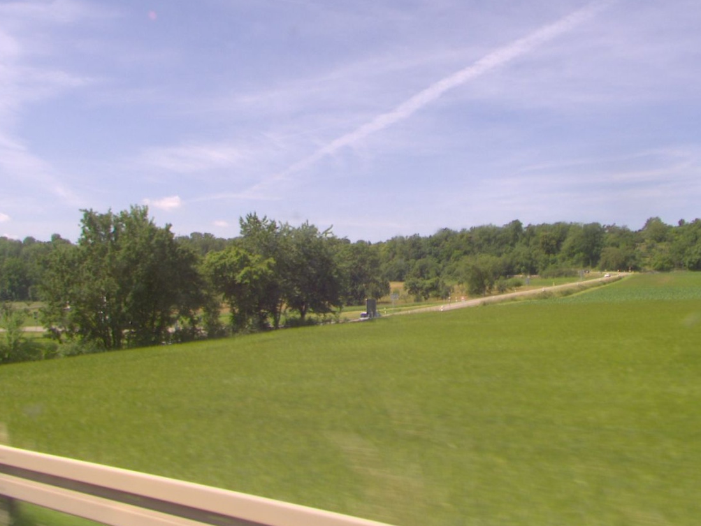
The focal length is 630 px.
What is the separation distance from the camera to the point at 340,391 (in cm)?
1897

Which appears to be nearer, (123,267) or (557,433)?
(557,433)

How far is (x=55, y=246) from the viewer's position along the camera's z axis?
146ft

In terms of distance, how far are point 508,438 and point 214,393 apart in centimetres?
1052

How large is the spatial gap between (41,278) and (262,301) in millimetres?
19831

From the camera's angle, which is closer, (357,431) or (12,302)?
(357,431)

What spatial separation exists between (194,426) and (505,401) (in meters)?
7.84

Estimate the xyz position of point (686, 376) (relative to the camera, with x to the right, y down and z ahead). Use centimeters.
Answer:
(1052, 343, 1945)

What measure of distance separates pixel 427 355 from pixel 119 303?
911 inches

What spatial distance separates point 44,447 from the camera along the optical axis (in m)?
13.3

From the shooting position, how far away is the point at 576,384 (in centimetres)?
1864

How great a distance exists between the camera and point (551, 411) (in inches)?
575

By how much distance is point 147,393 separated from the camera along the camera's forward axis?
20.2 meters

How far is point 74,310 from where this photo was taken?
130ft

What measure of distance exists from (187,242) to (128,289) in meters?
7.43

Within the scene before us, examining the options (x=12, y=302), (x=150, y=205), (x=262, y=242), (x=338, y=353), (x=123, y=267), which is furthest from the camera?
(x=262, y=242)

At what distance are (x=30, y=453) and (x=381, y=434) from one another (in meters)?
7.42

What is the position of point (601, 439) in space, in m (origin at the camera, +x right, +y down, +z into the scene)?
(4.73, 3.21, 11.61)

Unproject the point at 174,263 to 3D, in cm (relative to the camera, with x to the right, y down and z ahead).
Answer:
(-1237, 1, 4416)

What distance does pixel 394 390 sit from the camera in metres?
18.6

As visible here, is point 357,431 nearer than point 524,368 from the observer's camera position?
Yes

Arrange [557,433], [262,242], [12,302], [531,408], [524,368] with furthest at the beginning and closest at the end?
[262,242] → [12,302] → [524,368] → [531,408] → [557,433]

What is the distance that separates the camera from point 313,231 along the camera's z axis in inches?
2287
